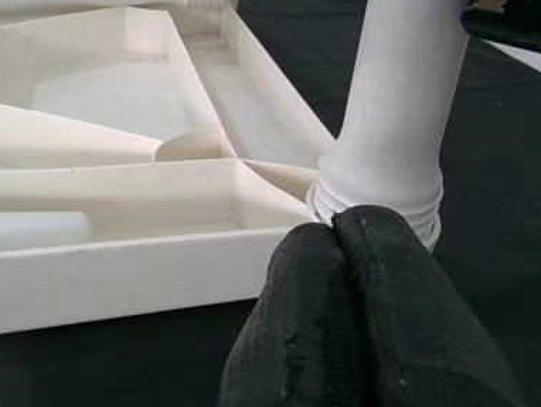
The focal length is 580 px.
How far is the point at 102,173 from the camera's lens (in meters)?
0.220

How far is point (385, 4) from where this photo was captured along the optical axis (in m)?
0.169

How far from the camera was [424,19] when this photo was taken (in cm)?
16.4

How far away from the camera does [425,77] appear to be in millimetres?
176

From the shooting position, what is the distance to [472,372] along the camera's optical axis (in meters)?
0.060

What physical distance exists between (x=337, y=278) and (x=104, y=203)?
16.7 cm

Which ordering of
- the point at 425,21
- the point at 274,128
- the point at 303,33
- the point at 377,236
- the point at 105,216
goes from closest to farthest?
the point at 377,236 < the point at 425,21 < the point at 105,216 < the point at 274,128 < the point at 303,33

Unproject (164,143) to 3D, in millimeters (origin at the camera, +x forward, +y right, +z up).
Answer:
(241, -44, 25)

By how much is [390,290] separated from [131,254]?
0.440ft

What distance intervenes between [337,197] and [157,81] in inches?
7.95

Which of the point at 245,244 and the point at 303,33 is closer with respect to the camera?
the point at 245,244

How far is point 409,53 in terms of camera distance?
17.2 centimetres

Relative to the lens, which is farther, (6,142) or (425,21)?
(6,142)

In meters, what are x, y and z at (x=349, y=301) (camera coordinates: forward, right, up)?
(0.072, 0.010, -0.012)

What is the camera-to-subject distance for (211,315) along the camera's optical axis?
0.215m

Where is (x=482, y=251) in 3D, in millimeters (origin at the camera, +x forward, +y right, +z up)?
(265, 99, -22)

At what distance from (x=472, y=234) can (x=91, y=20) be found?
0.273 meters

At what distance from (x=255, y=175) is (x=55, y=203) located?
0.076 metres

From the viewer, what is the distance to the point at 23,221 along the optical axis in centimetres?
20.4

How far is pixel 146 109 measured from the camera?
1.092 feet

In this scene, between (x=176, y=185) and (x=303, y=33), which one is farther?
(x=303, y=33)

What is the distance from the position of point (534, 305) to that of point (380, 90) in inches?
4.79

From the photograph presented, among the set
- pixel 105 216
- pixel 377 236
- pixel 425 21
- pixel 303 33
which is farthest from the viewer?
pixel 303 33
